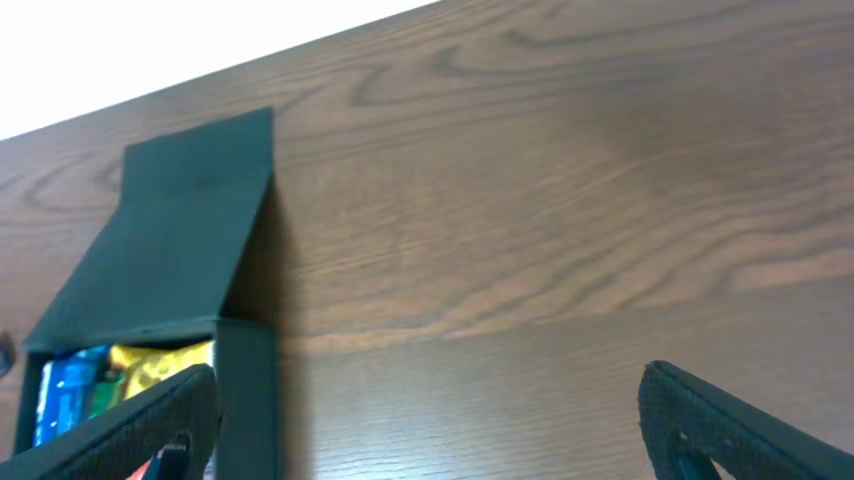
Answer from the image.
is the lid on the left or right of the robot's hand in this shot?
left

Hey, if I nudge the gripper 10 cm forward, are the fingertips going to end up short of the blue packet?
yes

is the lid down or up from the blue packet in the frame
up

